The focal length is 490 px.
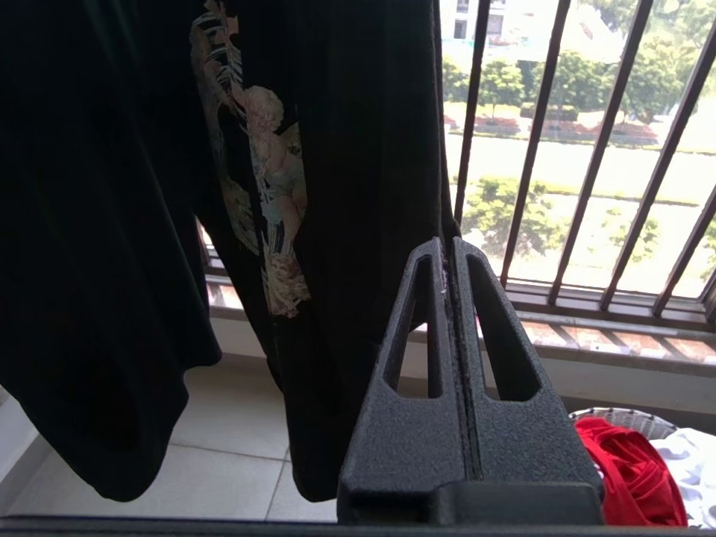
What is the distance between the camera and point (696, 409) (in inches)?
48.70

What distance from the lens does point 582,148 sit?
1.001 m

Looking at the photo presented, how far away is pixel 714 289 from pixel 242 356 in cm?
129.2

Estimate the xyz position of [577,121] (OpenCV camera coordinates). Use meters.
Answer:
(0.453, -0.305, 0.966)

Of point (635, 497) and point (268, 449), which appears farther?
point (268, 449)

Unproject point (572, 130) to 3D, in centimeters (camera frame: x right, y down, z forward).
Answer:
(44.9, -28.9, 98.2)

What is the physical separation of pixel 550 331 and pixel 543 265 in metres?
0.174

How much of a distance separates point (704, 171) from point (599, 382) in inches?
23.26

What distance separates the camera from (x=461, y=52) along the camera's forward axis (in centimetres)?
93.4

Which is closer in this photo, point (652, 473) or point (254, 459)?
point (652, 473)

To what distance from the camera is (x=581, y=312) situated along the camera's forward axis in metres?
1.210

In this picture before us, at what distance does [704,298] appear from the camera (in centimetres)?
118.5

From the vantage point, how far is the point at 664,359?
1135mm

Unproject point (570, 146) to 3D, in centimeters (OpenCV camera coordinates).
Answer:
(45.3, -26.2, 100.4)

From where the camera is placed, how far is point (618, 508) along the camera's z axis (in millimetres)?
695

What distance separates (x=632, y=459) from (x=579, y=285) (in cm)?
54.9

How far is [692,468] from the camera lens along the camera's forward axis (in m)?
0.784

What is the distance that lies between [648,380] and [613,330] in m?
0.168

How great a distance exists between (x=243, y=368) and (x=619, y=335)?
103.6 centimetres

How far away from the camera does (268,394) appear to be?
4.510 ft
